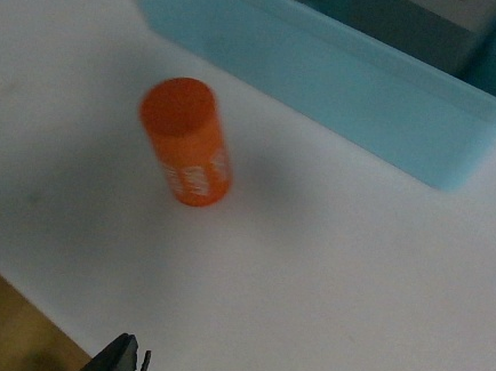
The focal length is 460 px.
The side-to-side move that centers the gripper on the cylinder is 0.05 m to the left.
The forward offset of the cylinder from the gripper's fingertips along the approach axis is 0.17 m.
